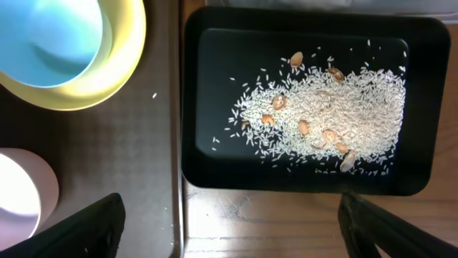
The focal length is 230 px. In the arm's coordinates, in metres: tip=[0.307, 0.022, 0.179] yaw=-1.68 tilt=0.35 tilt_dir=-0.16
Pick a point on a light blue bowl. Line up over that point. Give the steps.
Light blue bowl: pixel (51, 29)
Where the gripper would land: (224, 144)
Offset right in the image ≈ -0.197 m
Offset up in the image ≈ 0.134 m
Image right, in the arm's axes = (cos(yaw), sin(yaw)) = (cos(-1.68), sin(-1.68)) = (-0.109, -0.994)
Image up, in the arm's axes = (-sin(yaw), cos(yaw)) = (0.994, -0.109)
Move = offset right * image right + offset up * image up = -0.197 * (-0.109, -0.994) + 0.134 * (0.994, -0.109) = (0.155, 0.181) m
New position = tip + move = (0.307, 0.022) + (0.155, 0.181) = (0.462, 0.203) m
Distance to move = sqrt(0.155^2 + 0.181^2) = 0.238 m
Already lined up (within 0.02 m)? 0.238 >= 0.02, so no
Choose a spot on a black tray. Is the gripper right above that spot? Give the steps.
Black tray: pixel (239, 39)
Where the gripper would land: (224, 144)
Offset right in the image ≈ 0.017 m
Offset up in the image ≈ 0.125 m
Image right, in the arm's axes = (cos(yaw), sin(yaw)) = (cos(-1.68), sin(-1.68)) = (-0.109, -0.994)
Image up, in the arm's axes = (-sin(yaw), cos(yaw)) = (0.994, -0.109)
Move = offset right * image right + offset up * image up = 0.017 * (-0.109, -0.994) + 0.125 * (0.994, -0.109) = (0.122, -0.031) m
New position = tip + move = (0.307, 0.022) + (0.122, -0.031) = (0.429, -0.009) m
Distance to move = sqrt(0.122^2 + (-0.031)^2) = 0.126 m
Lined up (within 0.02 m)? 0.126 >= 0.02, so no
